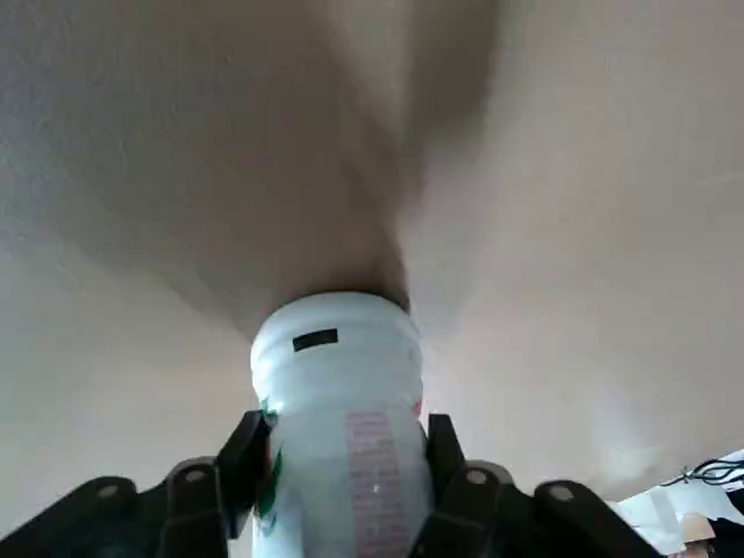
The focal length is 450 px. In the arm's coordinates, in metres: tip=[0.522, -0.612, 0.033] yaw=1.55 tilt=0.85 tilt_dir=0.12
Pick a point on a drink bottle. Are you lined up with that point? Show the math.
Drink bottle: at (340, 385)
Spot straight below the gripper: (338, 338)
Error right in the image ≈ -0.002 m
Error up in the image ≈ 0.029 m (as if seen from straight overhead; perspective puts the point's pixel below the landing spot)
Image right, in the arm's axes = (cos(yaw), sin(yaw)) = (cos(1.55), sin(1.55)) = (0.021, 1.000)
Image up, in the arm's axes = (-sin(yaw), cos(yaw)) = (-1.000, 0.021)
Move = error right × image right + error up × image up = -0.002 × (0.021, 1.000) + 0.029 × (-1.000, 0.021) = (-0.029, -0.001) m
Target = tip + move = (0.522, -0.612) + (-0.029, -0.001) = (0.493, -0.613) m
Distance to move = √((-0.029)² + (-0.001)²) = 0.029 m
Lined up (within 0.02 m)? 0.029 ≥ 0.02, so no
